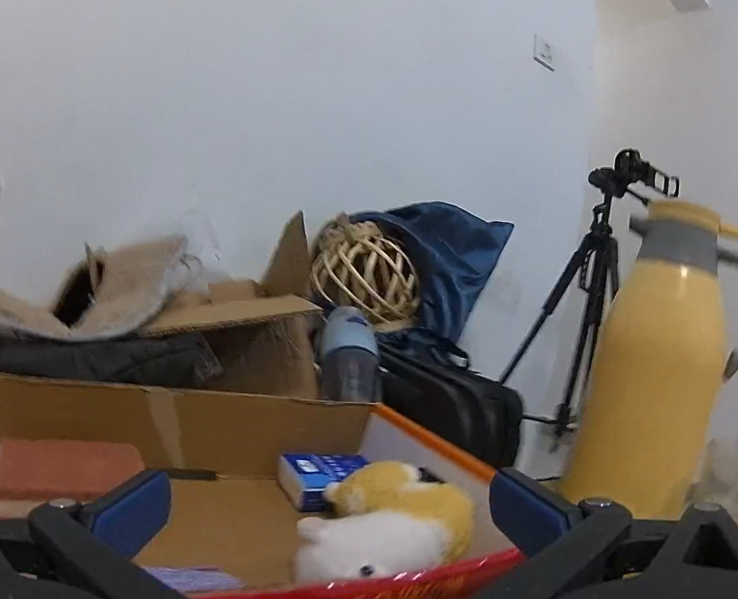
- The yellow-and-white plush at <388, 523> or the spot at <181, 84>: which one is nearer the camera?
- the yellow-and-white plush at <388, 523>
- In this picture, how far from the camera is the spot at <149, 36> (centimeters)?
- about 75.8 cm
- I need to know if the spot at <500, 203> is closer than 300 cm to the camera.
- yes
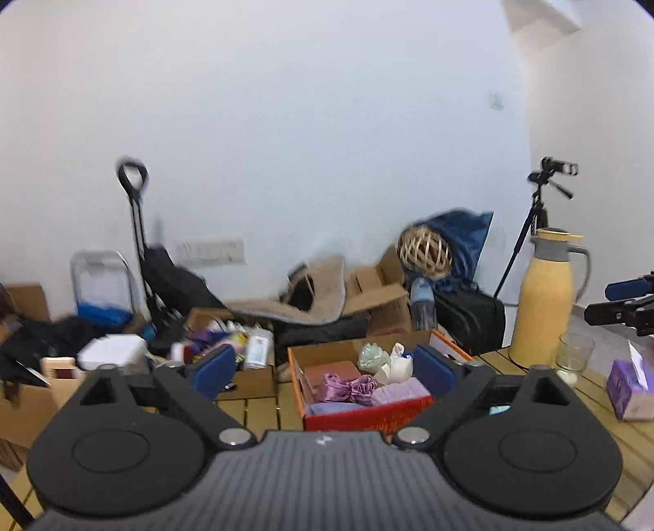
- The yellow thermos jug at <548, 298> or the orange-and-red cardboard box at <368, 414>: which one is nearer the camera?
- the orange-and-red cardboard box
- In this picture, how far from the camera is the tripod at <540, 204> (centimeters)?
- about 96.2 cm
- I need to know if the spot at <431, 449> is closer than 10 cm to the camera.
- yes
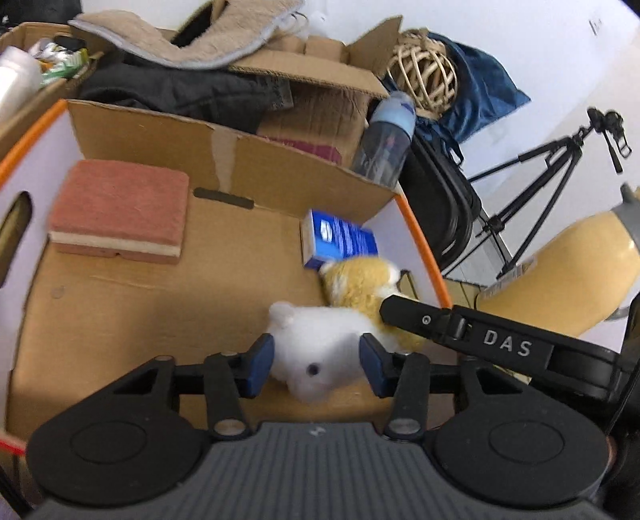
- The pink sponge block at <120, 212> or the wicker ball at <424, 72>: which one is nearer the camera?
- the pink sponge block
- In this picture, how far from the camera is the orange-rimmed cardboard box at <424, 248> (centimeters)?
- about 25.7 cm
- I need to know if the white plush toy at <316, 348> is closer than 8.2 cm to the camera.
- no
